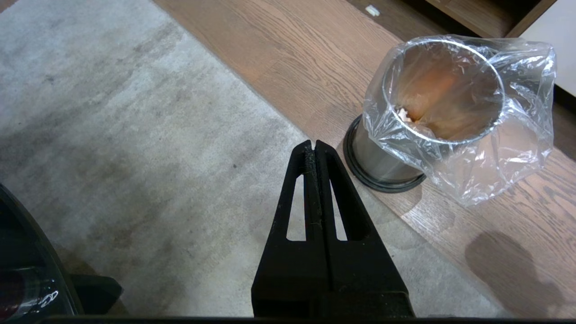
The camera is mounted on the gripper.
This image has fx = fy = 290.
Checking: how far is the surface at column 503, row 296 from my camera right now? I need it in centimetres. 66.1cm
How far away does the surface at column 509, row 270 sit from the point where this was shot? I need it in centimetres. 67.7cm
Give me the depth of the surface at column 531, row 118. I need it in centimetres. 43.9cm
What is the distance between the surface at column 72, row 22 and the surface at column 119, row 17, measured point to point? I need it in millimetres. 150mm
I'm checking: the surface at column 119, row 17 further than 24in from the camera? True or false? true
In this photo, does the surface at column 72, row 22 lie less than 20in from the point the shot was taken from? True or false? false
